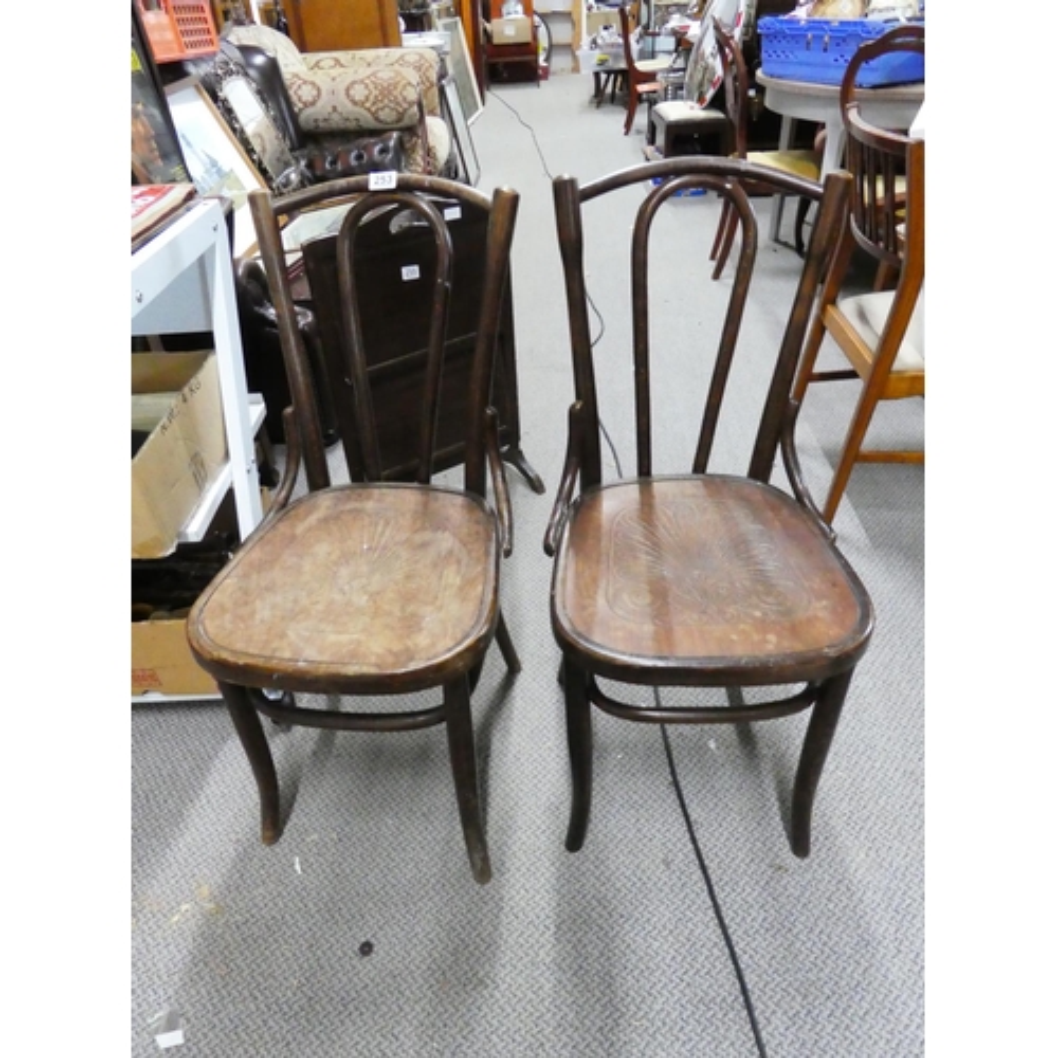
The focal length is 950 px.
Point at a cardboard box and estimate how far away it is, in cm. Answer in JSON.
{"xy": [174, 447], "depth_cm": 138.3}
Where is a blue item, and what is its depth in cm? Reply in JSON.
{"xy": [832, 51], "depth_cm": 260.8}
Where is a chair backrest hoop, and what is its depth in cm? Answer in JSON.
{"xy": [441, 280], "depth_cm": 130.8}
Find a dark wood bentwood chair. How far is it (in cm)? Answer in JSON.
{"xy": [367, 530], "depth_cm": 132.0}
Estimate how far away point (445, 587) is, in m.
1.219
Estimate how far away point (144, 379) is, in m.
1.516
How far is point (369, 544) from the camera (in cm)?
129.3
